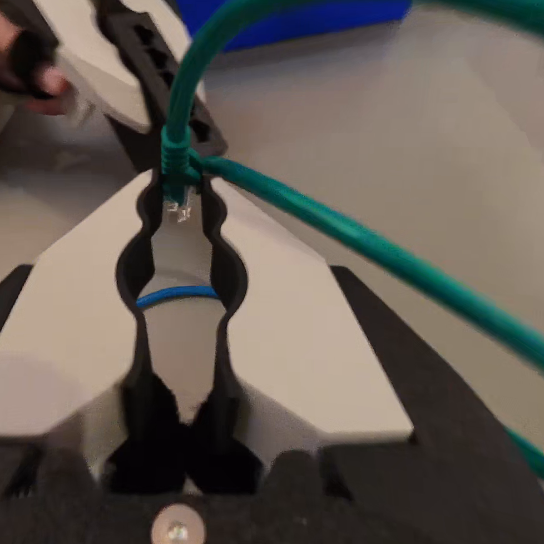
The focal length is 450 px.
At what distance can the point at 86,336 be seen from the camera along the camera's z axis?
0.075 meters

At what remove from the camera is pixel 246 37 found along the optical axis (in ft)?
1.313

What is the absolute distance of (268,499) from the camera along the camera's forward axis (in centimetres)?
5.7

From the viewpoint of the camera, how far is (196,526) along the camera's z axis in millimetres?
54

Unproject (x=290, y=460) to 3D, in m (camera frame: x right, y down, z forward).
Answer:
(0.001, 0.024, 0.064)

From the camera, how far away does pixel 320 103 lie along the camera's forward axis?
0.396m

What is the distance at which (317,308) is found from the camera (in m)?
0.089

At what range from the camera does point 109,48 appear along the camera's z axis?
19.8 centimetres

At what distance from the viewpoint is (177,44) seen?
0.728ft

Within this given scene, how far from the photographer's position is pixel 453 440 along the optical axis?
7.2 cm
